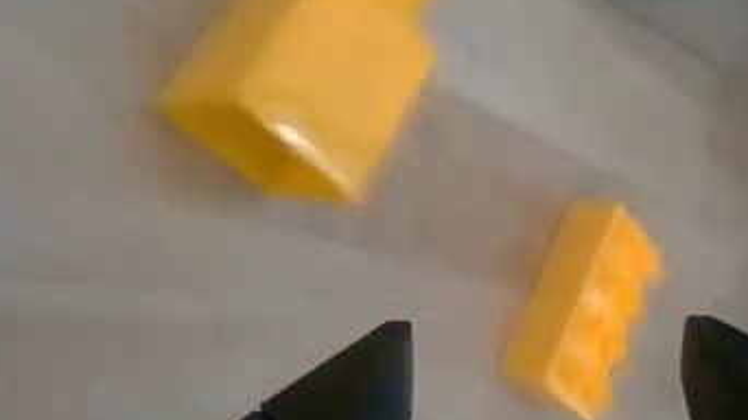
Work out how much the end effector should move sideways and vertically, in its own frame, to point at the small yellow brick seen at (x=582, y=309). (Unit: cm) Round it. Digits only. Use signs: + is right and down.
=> (2, 4)
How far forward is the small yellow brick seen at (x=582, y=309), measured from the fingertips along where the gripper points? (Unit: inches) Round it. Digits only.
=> 4
